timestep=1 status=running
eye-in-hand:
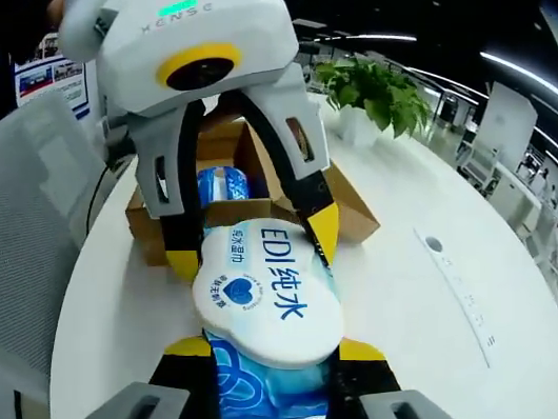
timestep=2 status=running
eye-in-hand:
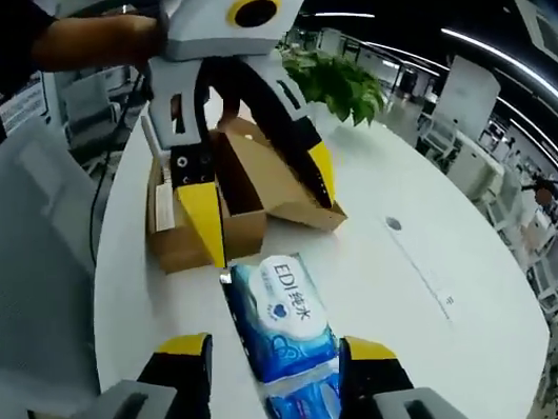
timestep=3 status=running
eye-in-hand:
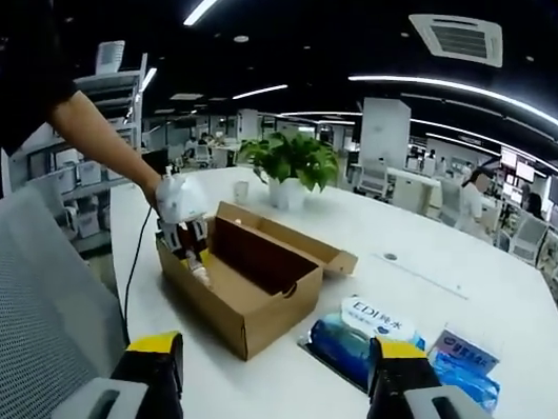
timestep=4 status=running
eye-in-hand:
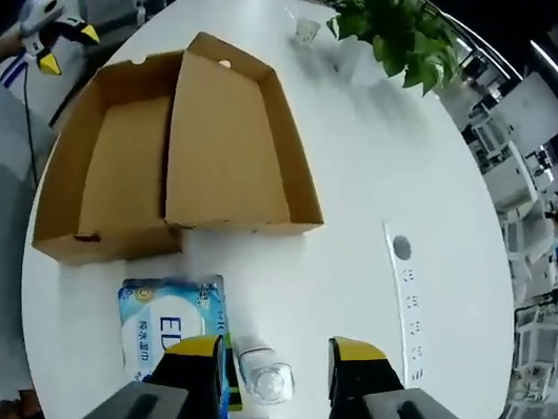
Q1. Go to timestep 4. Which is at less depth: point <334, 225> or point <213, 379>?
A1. point <213, 379>

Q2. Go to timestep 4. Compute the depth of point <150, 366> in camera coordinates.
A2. approximately 4.7 inches

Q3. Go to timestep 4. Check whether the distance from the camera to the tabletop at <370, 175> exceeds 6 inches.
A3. yes

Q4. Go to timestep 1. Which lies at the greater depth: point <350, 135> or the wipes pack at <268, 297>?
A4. point <350, 135>

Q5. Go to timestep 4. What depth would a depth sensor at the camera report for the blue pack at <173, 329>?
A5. approximately 5.6 inches

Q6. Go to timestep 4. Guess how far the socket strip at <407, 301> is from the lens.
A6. approximately 10.8 inches

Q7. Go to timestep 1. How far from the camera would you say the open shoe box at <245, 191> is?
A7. approximately 11.8 inches

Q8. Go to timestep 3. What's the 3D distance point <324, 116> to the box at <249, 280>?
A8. approximately 234.4 inches

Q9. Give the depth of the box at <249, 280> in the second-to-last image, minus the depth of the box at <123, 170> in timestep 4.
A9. 6.6 inches

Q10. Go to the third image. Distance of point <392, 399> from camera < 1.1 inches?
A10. no

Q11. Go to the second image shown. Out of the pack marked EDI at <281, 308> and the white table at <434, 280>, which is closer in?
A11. the pack marked EDI

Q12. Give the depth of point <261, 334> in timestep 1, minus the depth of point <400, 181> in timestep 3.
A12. -109.1 inches

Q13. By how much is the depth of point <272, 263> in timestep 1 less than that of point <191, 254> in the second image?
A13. 6.6 inches

